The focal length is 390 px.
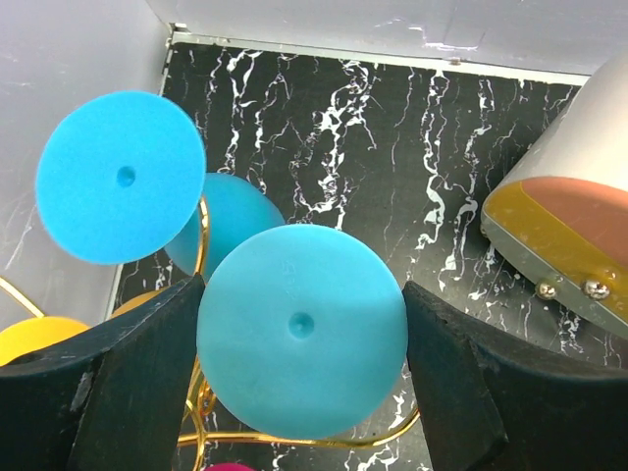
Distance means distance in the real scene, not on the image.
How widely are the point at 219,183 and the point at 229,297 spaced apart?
0.397 feet

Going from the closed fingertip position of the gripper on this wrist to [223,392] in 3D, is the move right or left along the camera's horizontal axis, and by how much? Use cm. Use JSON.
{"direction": "left", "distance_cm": 2.7}

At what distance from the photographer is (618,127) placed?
263mm

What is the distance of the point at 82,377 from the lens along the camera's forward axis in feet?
0.22

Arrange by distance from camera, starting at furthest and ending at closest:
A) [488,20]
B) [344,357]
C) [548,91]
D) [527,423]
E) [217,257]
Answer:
[548,91]
[488,20]
[217,257]
[344,357]
[527,423]

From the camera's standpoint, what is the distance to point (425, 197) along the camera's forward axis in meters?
0.48

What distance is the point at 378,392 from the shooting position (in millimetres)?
129

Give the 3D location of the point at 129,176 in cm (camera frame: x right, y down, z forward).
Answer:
(-7.6, -2.7, 16.4)

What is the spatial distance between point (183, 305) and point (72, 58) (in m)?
0.42

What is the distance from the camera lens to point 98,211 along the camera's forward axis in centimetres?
15.9

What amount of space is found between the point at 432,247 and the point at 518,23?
0.921 feet

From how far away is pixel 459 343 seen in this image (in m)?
0.09

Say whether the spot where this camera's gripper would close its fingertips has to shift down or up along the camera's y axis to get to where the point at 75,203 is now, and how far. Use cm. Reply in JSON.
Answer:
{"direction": "up", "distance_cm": 3.3}

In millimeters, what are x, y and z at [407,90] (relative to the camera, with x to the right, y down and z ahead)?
(133, -195, 506)

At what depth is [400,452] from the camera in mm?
449

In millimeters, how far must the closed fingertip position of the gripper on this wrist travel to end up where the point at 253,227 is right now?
107

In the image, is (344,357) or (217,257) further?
(217,257)

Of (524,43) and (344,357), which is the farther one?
(524,43)

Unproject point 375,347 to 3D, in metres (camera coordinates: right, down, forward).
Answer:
(0.023, 0.037, 0.131)

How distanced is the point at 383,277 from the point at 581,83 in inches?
20.71

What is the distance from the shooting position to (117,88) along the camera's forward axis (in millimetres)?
494

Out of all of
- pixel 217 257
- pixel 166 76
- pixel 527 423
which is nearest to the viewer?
pixel 527 423

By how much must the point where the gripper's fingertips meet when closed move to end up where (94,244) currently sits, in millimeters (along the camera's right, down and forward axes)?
(-84, -16, 5)

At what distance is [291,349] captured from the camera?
0.13 meters

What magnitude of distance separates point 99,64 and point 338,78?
0.30 meters

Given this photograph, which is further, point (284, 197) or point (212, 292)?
point (284, 197)

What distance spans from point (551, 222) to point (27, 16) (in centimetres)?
50.2
